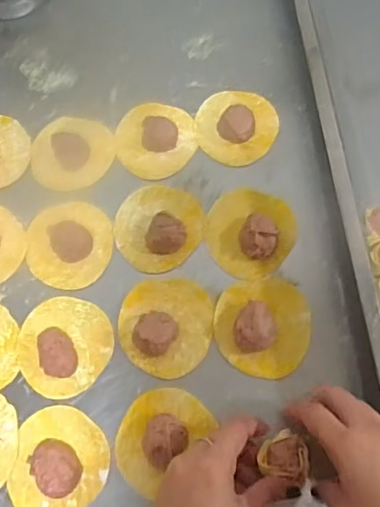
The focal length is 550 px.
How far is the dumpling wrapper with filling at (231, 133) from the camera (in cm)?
54.0
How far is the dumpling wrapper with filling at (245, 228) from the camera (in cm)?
49.5
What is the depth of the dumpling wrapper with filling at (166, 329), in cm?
46.5
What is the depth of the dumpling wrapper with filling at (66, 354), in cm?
46.2
